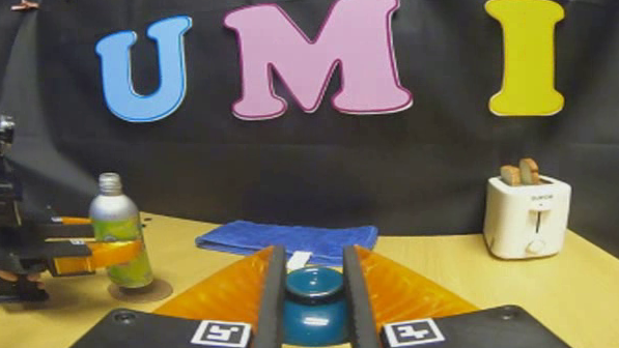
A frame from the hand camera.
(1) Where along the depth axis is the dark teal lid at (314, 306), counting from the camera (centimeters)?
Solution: 11.6cm from the camera.
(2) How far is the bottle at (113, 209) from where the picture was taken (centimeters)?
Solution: About 31.7cm from the camera.
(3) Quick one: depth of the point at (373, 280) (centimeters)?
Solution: Roughly 11.5cm.
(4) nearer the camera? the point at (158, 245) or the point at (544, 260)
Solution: Should be the point at (544, 260).
